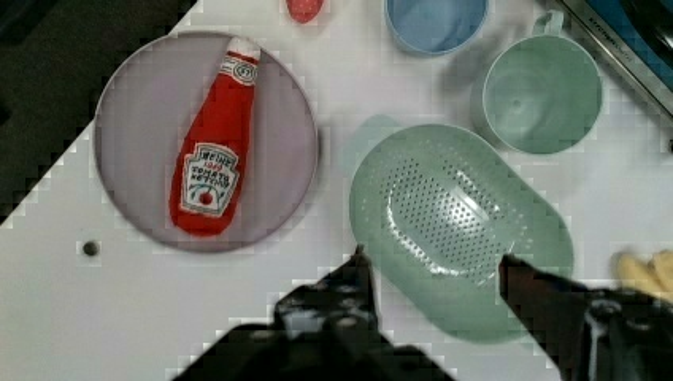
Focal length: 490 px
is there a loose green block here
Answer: no
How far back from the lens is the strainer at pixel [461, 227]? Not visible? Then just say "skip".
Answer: 21.7 inches or so.
